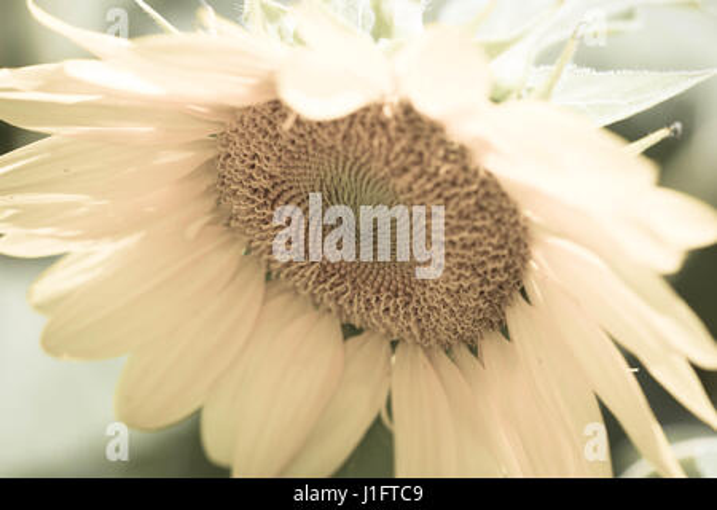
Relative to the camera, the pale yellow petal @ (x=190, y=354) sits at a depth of 15.5 in.
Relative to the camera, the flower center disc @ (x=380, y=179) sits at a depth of 14.3 in.
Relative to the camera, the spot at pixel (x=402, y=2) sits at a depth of 13.8 in.
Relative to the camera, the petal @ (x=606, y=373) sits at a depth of 13.9 in.
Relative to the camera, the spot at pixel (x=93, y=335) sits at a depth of 15.4 in.
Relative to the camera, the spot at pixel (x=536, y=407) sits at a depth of 14.7 in.
